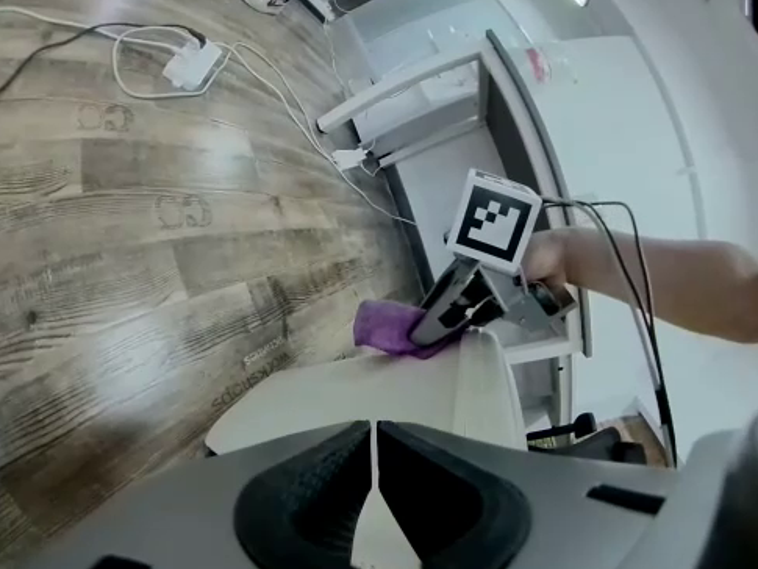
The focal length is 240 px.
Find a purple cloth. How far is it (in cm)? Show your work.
Pixel: (382, 325)
Edge pixels: (398, 356), (408, 305)
Apparent size = sqrt((408 - 398)**2 + (356 - 305)**2) = 52 px
True size ~ 6.2 cm
Distance from the camera = focal length * true size / apparent size = 240 * 6.2 / 52 = 28.6 cm
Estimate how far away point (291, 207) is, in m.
0.59
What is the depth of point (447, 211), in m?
1.43
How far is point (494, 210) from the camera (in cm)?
17.1
